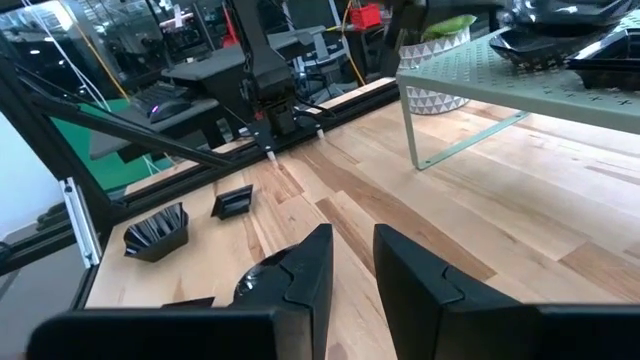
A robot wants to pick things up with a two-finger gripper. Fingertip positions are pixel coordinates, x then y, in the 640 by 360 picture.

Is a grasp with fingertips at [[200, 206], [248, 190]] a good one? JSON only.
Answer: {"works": false, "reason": "slips"}

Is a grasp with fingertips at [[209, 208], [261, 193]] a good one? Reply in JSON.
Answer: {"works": true}

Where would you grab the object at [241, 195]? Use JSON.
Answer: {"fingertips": [[207, 214], [258, 197]]}

